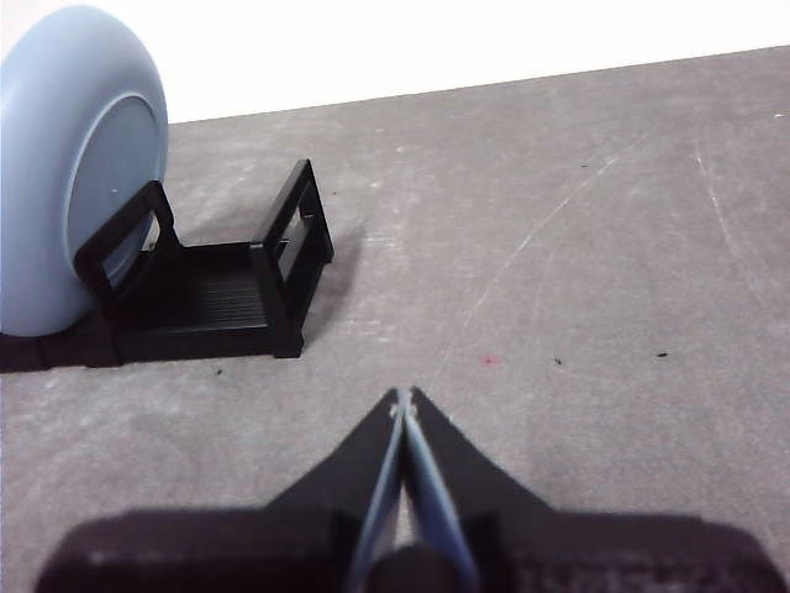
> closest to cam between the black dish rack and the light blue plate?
The light blue plate
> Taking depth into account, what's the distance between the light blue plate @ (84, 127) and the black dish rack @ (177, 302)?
14.3 centimetres
